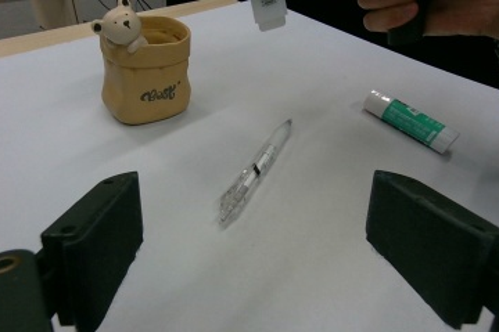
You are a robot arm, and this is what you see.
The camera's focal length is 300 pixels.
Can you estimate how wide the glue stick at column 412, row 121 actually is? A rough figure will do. approximately 3 cm
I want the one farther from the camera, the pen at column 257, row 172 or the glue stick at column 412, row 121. the glue stick
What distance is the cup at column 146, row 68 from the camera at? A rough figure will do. approximately 25 cm
